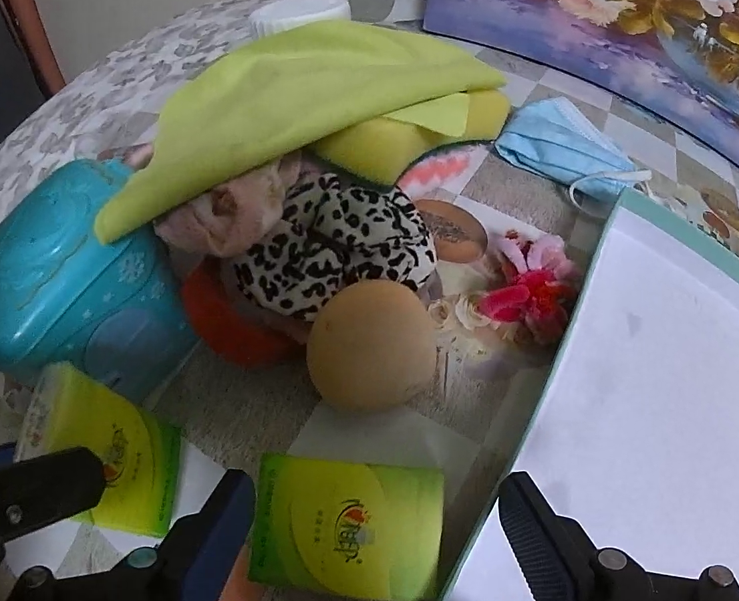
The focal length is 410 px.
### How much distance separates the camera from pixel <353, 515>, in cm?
11.6 cm

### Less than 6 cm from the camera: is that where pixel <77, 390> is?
Nope

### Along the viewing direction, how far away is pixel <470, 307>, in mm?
182 mm

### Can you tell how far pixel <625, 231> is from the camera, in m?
0.197 m

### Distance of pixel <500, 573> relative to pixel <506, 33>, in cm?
43.2 cm

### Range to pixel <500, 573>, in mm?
119 mm

